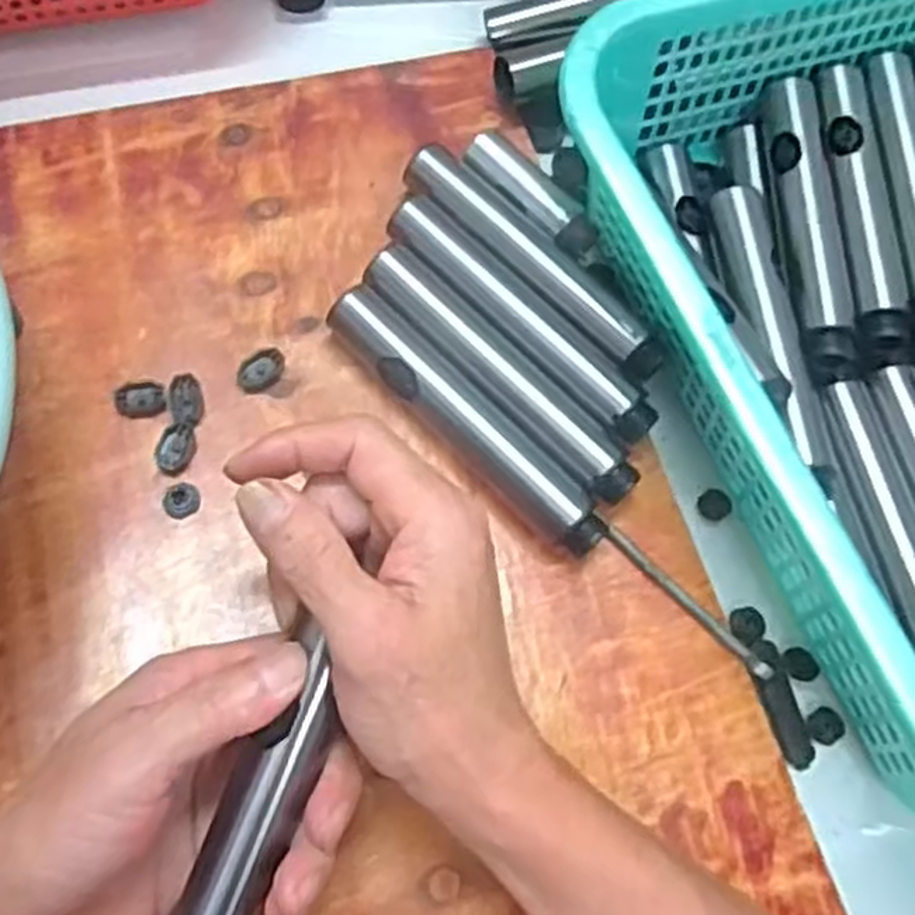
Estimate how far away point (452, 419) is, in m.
0.41
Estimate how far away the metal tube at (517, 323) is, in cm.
44.9
